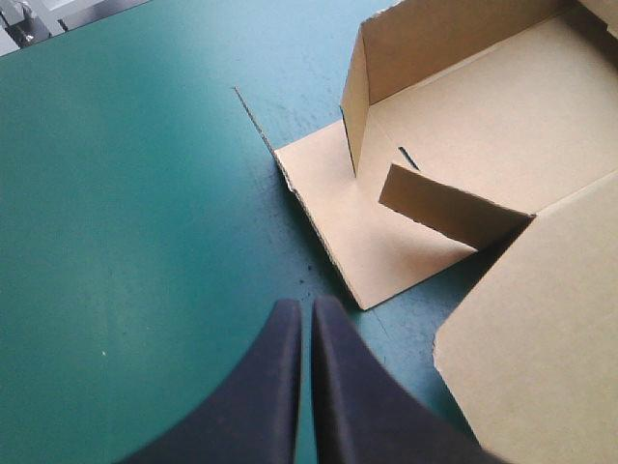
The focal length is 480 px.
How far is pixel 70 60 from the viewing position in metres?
0.584

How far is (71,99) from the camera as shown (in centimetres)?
54.9

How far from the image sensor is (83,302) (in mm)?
415

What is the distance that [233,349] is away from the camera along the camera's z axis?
372 mm

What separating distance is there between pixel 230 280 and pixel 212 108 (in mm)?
200

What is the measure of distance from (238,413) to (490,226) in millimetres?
305

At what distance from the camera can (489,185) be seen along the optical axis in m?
0.405

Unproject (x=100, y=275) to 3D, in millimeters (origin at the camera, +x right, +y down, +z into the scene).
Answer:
(-180, 60, 425)

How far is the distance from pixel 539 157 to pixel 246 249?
10.33 inches

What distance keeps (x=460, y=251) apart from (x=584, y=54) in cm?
23.9

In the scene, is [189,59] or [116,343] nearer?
[116,343]

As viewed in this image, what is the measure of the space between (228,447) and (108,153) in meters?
0.487

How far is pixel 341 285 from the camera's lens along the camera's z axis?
384mm

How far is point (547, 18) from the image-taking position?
0.479 m

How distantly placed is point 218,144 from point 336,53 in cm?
16.3

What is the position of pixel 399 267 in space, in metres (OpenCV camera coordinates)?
(0.076, 0.047, 0.382)

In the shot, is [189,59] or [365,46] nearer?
[365,46]

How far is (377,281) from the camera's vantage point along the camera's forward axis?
37.8cm

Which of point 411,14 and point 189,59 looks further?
point 189,59

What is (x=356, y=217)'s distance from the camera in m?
0.410

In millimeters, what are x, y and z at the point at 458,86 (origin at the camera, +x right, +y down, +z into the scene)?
(147, -117, 461)
